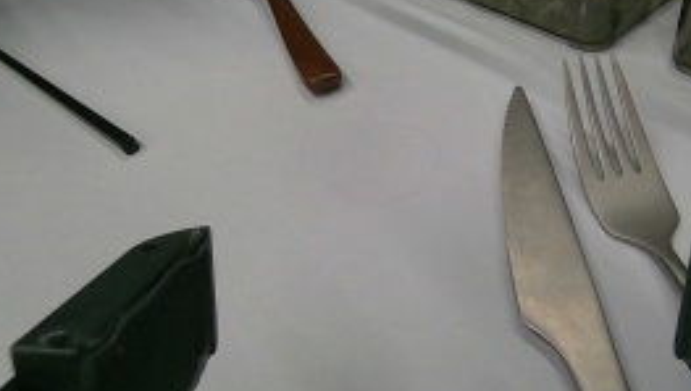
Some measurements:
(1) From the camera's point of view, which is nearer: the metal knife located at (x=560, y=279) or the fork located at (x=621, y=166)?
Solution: the metal knife
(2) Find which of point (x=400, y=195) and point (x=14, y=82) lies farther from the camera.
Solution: point (x=14, y=82)
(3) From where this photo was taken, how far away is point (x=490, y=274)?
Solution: about 6.3 in
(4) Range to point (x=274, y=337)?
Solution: about 6.1 in
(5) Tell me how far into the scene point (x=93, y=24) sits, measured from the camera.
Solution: about 13.1 in
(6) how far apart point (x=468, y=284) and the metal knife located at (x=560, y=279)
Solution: about 1.0 in
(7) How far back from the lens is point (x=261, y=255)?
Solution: about 7.0 in
